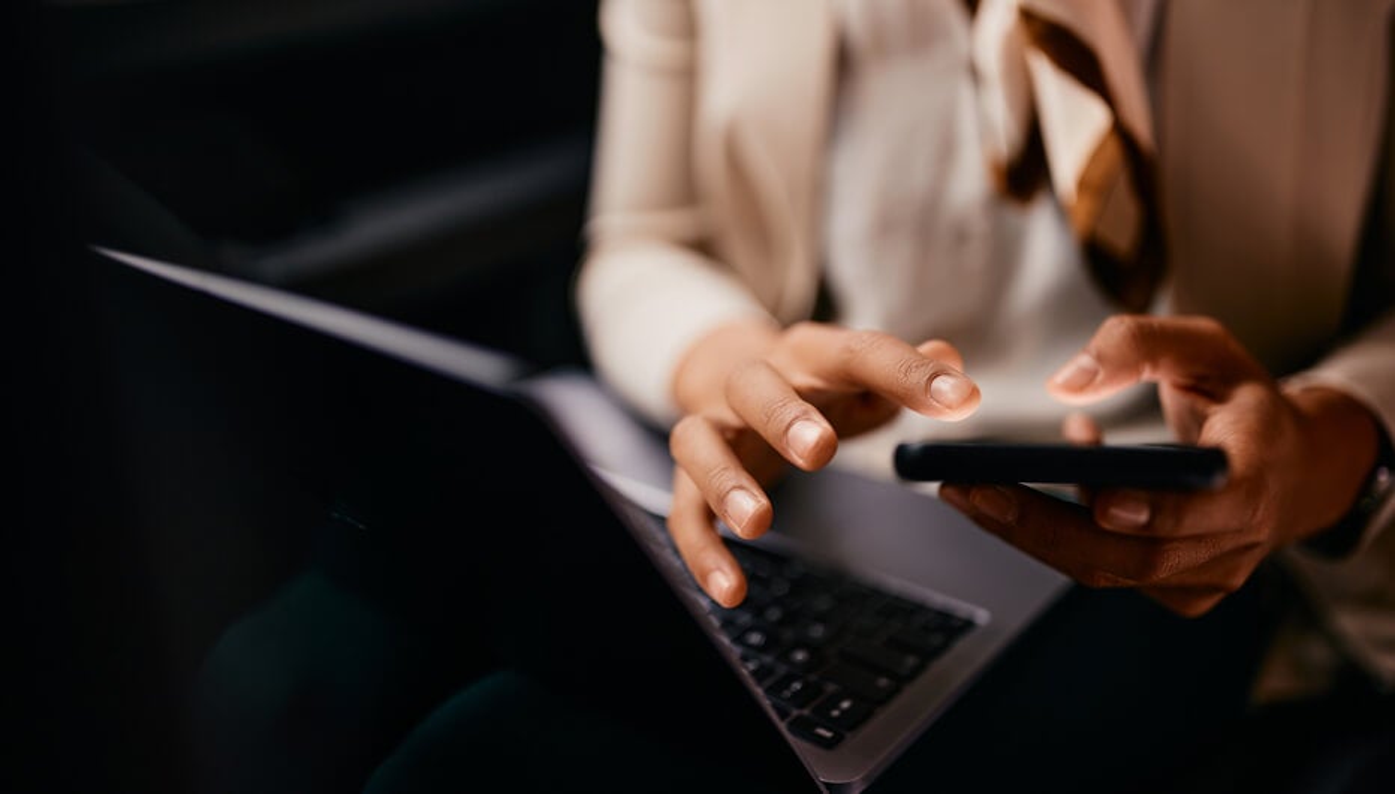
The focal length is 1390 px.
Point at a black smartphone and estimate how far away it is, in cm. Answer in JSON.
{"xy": [1064, 465], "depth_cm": 58.7}
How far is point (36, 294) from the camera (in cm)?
52.0
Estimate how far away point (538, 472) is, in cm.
63.3
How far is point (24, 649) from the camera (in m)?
0.54
